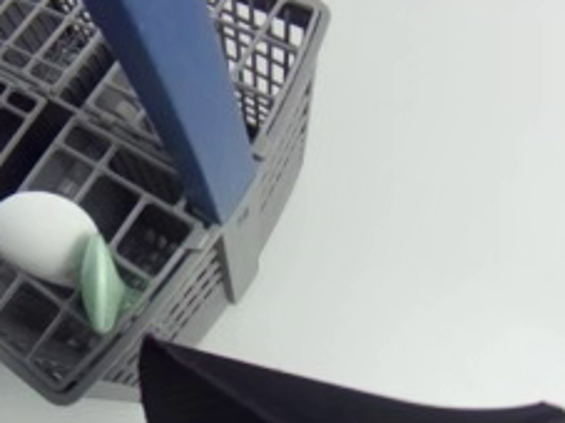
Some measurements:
Give the depth of the pale green handle at (108, 289) relative to the camera. In centimeters, please. Answer in JSON.
Answer:
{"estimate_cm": 12.5}
Along the optical axis, what's the offset from the white handle at (36, 232) to the surface at (123, 416)? In centimeters, please. Answer in JSON.
Answer:
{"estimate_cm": 12.1}
Which is farther away in this picture, the surface at (309, 299) or the surface at (11, 180)? Answer in JSON.
Answer:
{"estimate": "surface at (309, 299)"}
what depth is the surface at (339, 172) at
In centimeters, please. Answer in JSON.
Answer:
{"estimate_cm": 29.2}
Which one is farther, camera-wise: the surface at (58, 21) or the surface at (434, 322)? Answer in JSON.
Answer:
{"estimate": "surface at (434, 322)"}
